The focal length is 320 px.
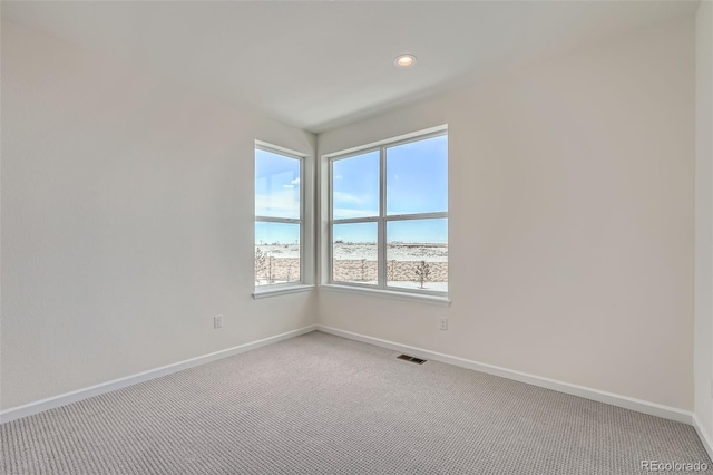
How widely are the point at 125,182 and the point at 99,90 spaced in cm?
67

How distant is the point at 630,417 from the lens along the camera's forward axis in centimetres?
204

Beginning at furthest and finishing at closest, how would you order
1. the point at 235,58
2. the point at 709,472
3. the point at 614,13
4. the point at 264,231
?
the point at 264,231, the point at 235,58, the point at 614,13, the point at 709,472

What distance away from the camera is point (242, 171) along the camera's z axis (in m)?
3.31

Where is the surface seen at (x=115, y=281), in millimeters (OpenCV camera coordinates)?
(-1834, 335, 2459)

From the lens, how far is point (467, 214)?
2873 millimetres

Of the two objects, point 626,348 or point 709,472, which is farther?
point 626,348

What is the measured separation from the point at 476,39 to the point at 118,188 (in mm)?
2820

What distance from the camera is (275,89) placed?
291 cm

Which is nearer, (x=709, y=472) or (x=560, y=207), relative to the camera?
(x=709, y=472)

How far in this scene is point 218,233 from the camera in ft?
10.2

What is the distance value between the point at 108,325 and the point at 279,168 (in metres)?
2.25

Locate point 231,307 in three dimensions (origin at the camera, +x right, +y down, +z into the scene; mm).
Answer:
(-1245, 692, 3213)

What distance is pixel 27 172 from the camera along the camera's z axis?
208 cm

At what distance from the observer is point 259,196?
359 centimetres

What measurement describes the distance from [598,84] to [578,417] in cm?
223

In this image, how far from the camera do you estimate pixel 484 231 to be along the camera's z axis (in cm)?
277

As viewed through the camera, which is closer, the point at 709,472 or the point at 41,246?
the point at 709,472

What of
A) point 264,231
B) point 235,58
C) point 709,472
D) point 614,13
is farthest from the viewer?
point 264,231

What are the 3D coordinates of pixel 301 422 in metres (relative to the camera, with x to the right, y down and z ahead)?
(-0.34, 1.15, 2.01)

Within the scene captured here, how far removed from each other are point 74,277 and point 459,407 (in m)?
2.82

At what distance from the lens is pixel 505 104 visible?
2.66m

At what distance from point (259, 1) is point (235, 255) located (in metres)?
2.18
